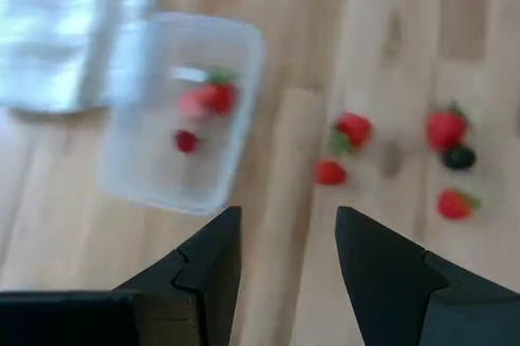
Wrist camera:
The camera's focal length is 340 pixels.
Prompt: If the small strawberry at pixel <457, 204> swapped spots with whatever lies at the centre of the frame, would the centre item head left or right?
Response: Right.

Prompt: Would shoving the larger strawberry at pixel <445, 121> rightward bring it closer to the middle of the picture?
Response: No.

